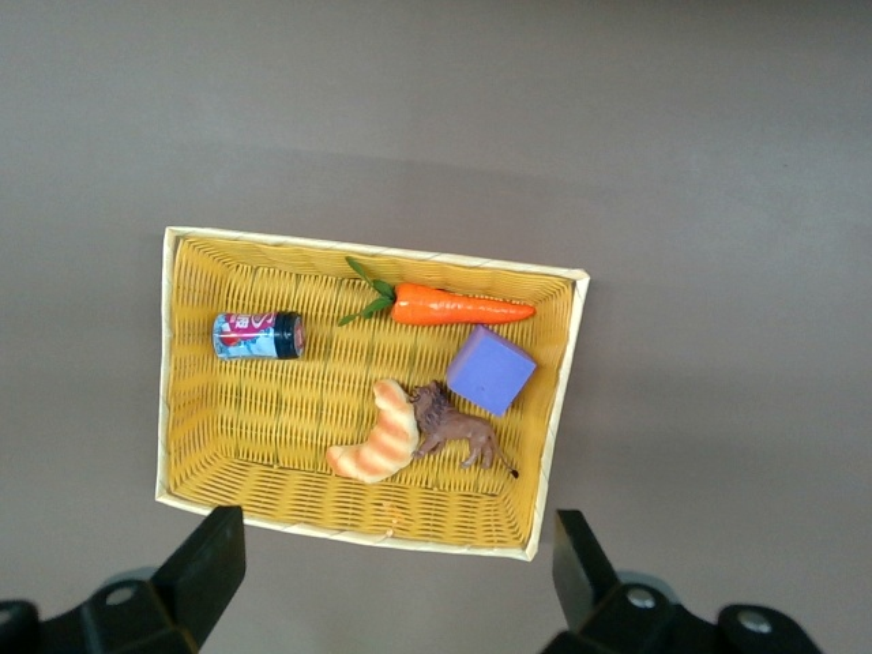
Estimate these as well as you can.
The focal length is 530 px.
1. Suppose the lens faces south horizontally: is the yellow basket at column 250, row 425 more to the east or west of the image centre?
East
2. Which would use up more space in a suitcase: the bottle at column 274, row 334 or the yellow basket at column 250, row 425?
The yellow basket
